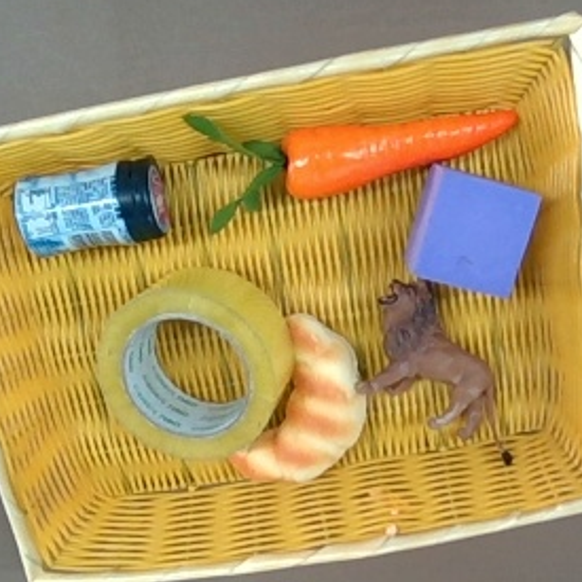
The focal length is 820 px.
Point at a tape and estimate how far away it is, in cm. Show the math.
Location: (174, 422)
Endpoints: (150, 446), (236, 275)
Span in pixels = √((236 − 150)² + (446 − 275)²) = 191 px
Actual span ≈ 11.9 cm
Distance = focal length × actual span / span in pixels = 820 × 11.9 / 191 = 51.1 cm
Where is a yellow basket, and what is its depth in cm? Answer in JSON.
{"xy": [102, 508], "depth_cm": 57.0}
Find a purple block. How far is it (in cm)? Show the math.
Location: (475, 221)
Endpoints: (415, 217), (524, 249)
Span in pixels = √((524 − 415)² + (249 − 217)²) = 114 px
Actual span ≈ 6.5 cm
Distance = focal length × actual span / span in pixels = 820 × 6.5 / 114 = 46.8 cm
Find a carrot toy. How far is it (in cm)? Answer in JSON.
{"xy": [320, 159], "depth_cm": 47.4}
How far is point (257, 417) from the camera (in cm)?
49.5
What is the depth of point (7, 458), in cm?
51.2
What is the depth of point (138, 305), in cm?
47.5
